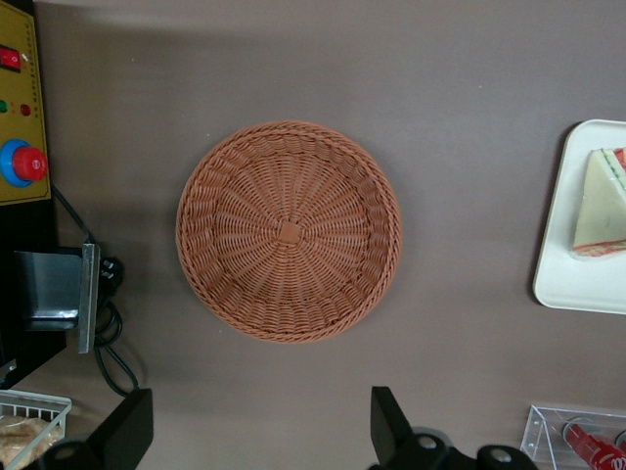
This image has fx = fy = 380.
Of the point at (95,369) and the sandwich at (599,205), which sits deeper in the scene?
The point at (95,369)
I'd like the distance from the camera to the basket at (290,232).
53.3 centimeters
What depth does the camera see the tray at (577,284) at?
55.8 centimeters
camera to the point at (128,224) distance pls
55.2 centimeters
